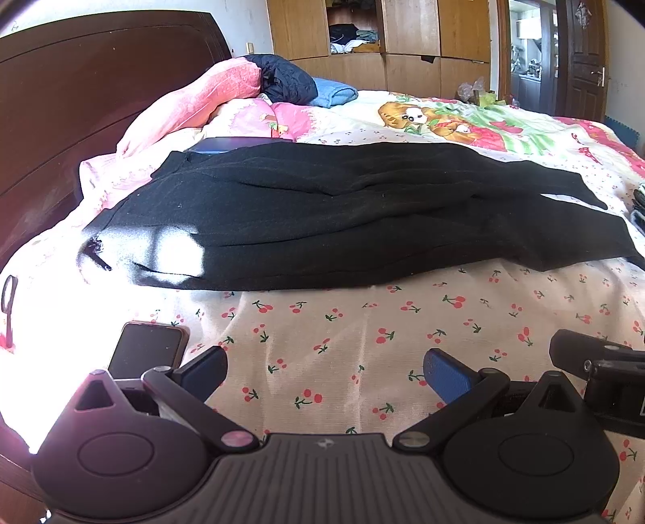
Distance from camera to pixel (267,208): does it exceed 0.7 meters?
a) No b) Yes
a
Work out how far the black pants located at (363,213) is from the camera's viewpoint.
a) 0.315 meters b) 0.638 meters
a
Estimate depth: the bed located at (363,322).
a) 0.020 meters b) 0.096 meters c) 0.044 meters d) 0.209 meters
d
